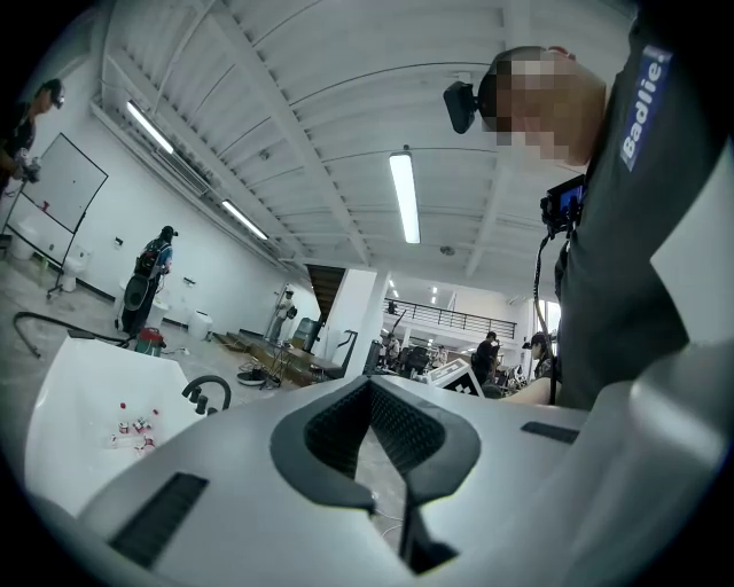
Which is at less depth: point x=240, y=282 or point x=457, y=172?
Point x=457, y=172 is nearer.
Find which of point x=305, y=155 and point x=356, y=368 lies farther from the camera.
Point x=356, y=368 is deeper.
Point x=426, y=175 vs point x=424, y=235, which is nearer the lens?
Point x=426, y=175.
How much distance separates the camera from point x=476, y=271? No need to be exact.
It's about 2.9 m away.
